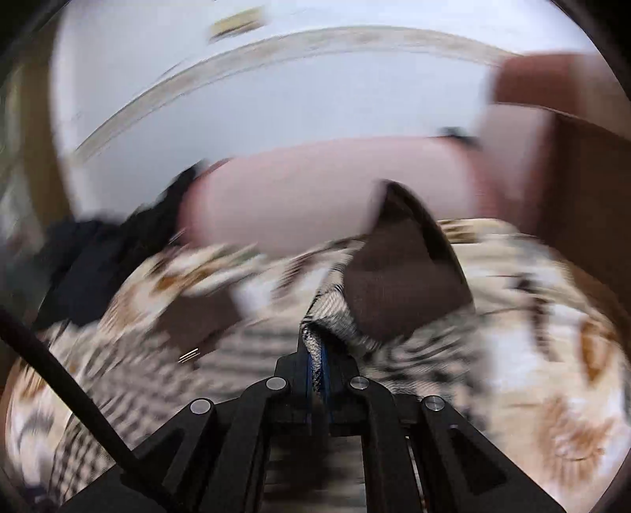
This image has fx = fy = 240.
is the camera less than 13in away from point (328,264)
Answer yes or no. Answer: no
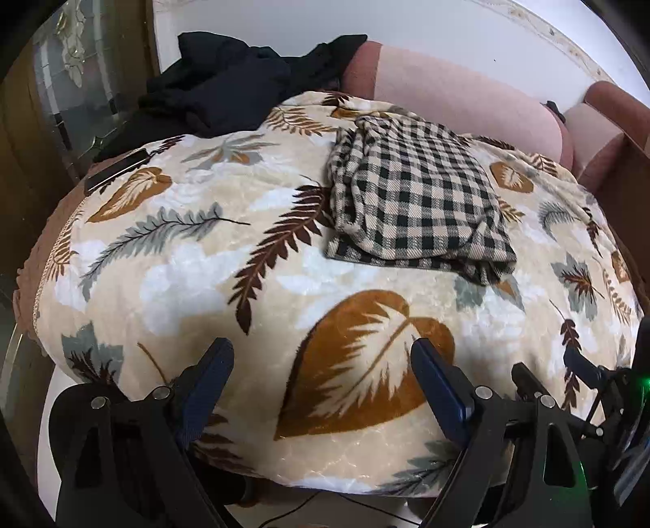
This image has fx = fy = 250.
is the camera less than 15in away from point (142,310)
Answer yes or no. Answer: yes
